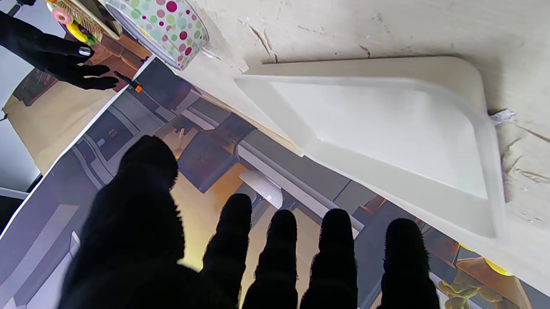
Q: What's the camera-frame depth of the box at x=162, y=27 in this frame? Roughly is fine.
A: About 0.33 m
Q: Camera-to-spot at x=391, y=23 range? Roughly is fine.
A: About 0.16 m
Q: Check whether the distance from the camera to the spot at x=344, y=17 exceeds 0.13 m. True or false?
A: True
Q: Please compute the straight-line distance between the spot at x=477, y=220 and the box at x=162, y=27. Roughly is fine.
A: About 0.44 m
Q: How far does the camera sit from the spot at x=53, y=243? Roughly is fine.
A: About 0.80 m
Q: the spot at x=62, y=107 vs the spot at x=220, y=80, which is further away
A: The spot at x=62, y=107
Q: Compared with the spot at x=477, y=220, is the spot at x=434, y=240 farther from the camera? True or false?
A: True
